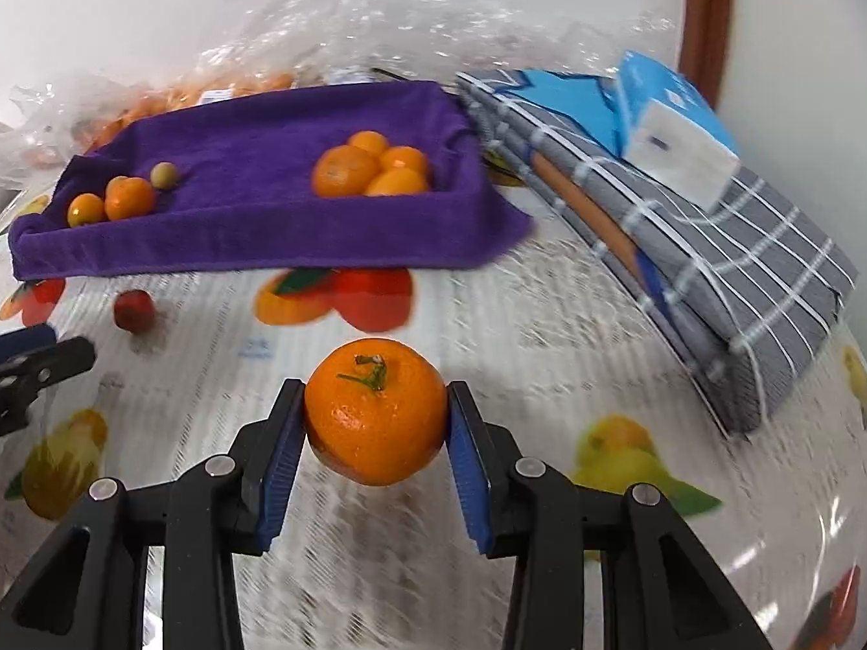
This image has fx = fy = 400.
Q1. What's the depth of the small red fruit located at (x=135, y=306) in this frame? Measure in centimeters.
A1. 18cm.

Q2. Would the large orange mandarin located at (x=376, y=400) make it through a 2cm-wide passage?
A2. No.

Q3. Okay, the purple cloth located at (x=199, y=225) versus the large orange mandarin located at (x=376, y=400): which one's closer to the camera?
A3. The large orange mandarin.

